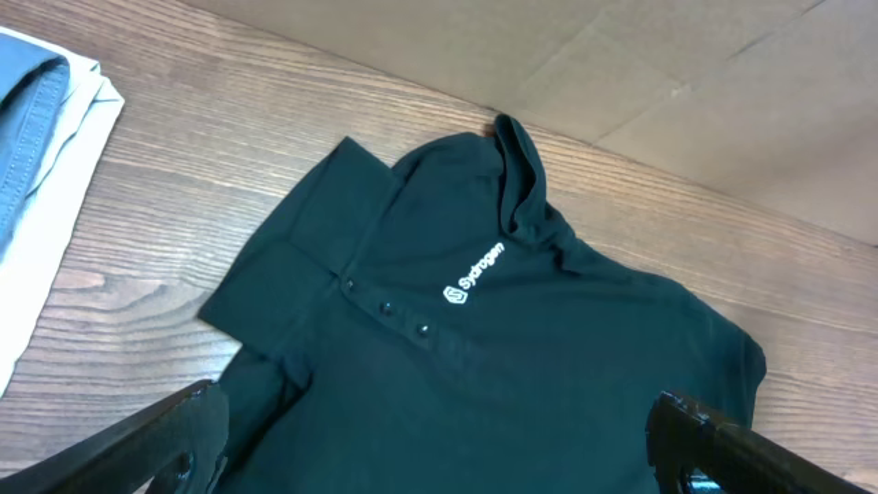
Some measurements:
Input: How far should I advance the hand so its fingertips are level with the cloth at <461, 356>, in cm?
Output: 26.0
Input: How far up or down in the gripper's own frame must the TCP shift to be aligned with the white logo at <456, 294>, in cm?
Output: 15.5 down
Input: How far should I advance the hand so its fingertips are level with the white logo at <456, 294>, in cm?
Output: 29.3
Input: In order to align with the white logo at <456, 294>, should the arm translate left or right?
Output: right
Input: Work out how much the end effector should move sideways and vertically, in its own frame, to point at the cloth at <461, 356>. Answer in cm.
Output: 2.0 right and 20.2 down
